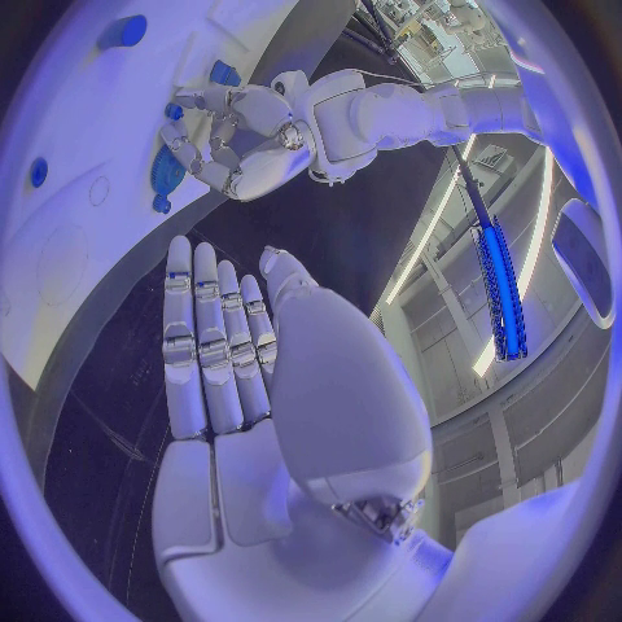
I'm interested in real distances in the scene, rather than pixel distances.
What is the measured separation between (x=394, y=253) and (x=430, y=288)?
6.779 feet

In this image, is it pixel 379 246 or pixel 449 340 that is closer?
pixel 379 246

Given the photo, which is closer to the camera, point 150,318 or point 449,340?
point 150,318

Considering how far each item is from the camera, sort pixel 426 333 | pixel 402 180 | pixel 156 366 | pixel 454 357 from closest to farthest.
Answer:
1. pixel 156 366
2. pixel 402 180
3. pixel 454 357
4. pixel 426 333

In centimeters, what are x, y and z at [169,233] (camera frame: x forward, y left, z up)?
(25.6, 25.4, 11.4)

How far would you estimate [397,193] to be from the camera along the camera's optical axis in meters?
0.90

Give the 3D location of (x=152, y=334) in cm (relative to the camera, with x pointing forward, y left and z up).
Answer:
(57.8, 65.6, -8.6)

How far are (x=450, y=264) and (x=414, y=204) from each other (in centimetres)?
187.3

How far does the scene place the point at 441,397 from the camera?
1.78 metres

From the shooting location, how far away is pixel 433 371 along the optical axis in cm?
203.6

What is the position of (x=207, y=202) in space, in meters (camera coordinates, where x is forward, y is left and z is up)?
(0.361, 0.239, 0.212)

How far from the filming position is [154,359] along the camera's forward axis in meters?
0.56

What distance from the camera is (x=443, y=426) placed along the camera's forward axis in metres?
1.27

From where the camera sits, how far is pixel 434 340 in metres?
2.19

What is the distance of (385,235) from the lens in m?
1.00

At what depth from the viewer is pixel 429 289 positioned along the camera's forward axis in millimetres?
2508

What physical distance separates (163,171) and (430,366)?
2.91m

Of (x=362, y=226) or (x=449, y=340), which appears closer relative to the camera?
(x=362, y=226)

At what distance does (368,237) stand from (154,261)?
40.60 inches

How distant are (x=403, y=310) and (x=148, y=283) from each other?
330.7 cm

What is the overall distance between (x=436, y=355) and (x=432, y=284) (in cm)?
98.6

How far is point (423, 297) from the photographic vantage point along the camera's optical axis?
8.557ft

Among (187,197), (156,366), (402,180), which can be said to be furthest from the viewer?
(402,180)
